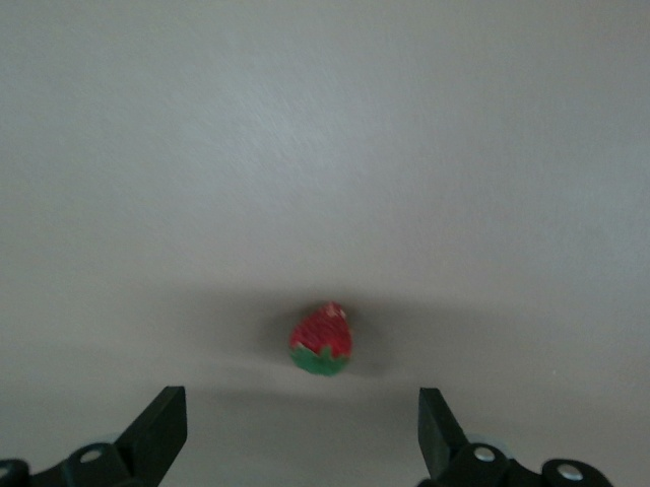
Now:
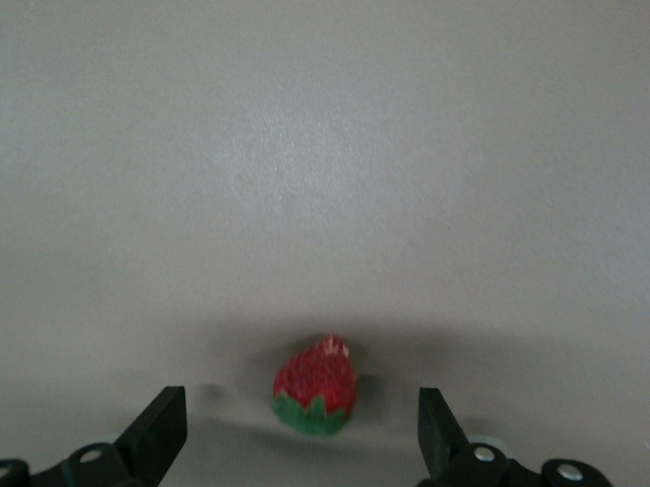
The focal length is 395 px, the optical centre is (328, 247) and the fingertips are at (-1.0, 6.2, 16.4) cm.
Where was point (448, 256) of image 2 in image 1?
[419, 240]
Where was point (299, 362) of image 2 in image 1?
[309, 322]
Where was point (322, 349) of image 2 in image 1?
[325, 312]
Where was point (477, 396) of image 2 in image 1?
[442, 349]
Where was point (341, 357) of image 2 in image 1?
[340, 318]
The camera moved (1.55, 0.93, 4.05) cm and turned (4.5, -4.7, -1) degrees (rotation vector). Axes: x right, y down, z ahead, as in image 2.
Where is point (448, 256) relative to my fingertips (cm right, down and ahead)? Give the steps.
Match in image 1: (419, 240)
Lens distortion: small
Without the rotation = (419, 240) rotated by (-4.5, 4.7, 1) degrees = (454, 273)
Shift in y = 273 − 256 = 17 px
Pixels from centre = 273 − 247 = 26 px
Depth = (focal length × move down − pixels from centre × move ahead) ÷ shift = (395 × 0.93 − 26 × 4.05) ÷ 17 = (367.35 − 105.3) ÷ 17 = 262.05 ÷ 17 = 15.4 cm
Right of the camera = (x − centre x) × depth ÷ focal length = (448 − 328) × 15.4 ÷ 395 = 4.7 cm
Down from the camera = (y − centre y) × depth ÷ focal length = (256 − 247) × 15.4 ÷ 395 = 0.4 cm
From the fingertips = (right, down, depth) − fingertips = (4.7, 0.4, 15.4) − (-1.0, 6.2, 16.4) = (5.7, -5.8, -1.0) cm
Is that point where the fingertips would close? no
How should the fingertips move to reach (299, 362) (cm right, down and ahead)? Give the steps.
Match in image 1: (309, 322)
Lens distortion: small
Without the rotation = (309, 322) rotated by (-4.5, 4.7, 1) degrees = (340, 355)
Shift in x = 340 − 299 = 41 px
Pixels from centre = 340 − 328 = 12 px
Depth = (focal length × move right − pixels from centre × move ahead) ÷ shift = (395 × 1.55 − 12 × 4.05) ÷ 41 = (612.25 − 48.6) ÷ 41 = 563.65 ÷ 41 = 13.7 cm
Right of the camera = (x − centre x) × depth ÷ focal length = (299 − 328) × 13.7 ÷ 395 = -1.0 cm
Down from the camera = (y − centre y) × depth ÷ focal length = (362 − 247) × 13.7 ÷ 395 = 4.0 cm
From the fingertips = (right, down, depth) − fingertips = (-1.0, 4.0, 13.7) − (-1.0, 6.2, 16.4) = (0.0, -2.2, -2.7) cm
Is that point where the fingertips would close? no
